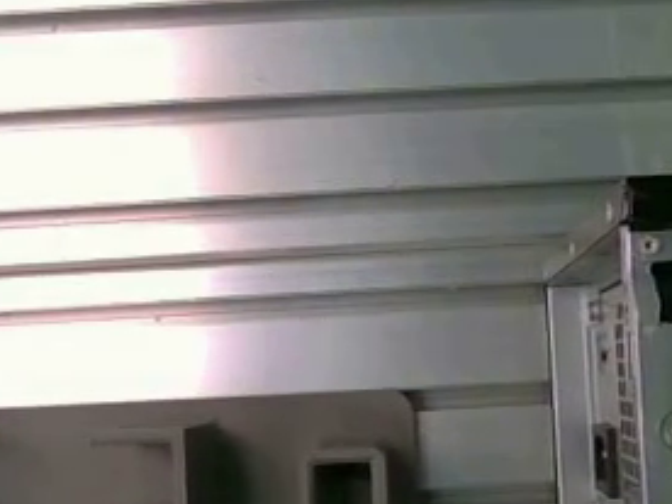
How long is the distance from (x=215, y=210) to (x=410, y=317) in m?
0.089

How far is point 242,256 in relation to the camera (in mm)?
393

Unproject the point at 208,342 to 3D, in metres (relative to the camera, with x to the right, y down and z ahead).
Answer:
(-0.050, 0.036, 0.389)

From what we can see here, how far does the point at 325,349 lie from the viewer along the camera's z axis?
38.4 cm

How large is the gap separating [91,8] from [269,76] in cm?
7.7

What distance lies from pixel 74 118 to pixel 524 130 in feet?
0.592

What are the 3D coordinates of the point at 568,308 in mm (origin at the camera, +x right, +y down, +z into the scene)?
(90, 21, 365)

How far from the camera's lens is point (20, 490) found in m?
0.383

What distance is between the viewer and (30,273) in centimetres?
40.2

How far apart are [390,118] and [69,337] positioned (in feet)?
0.507

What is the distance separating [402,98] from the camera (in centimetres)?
39.4

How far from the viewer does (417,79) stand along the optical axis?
394 millimetres

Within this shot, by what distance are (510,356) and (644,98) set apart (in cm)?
11.8

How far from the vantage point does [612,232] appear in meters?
0.231

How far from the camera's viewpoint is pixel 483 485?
370mm

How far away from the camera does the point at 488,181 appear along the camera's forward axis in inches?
15.18

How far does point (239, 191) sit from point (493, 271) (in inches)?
4.17

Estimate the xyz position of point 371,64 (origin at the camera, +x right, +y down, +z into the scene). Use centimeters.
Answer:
(1.5, -7.5, 39.7)
